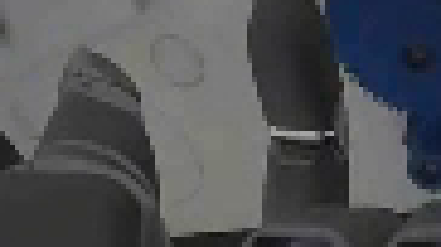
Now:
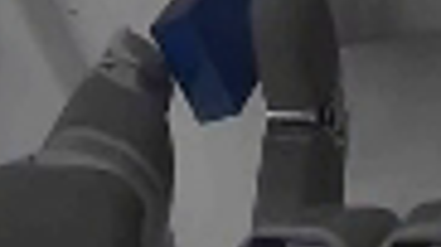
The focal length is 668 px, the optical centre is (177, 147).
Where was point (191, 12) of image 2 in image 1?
out of view
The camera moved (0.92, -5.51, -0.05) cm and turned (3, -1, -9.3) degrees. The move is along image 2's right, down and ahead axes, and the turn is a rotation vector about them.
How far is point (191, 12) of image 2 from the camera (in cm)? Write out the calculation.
Same point in image 1: out of view, so can't triangulate
Depth ≈ 13.1 cm
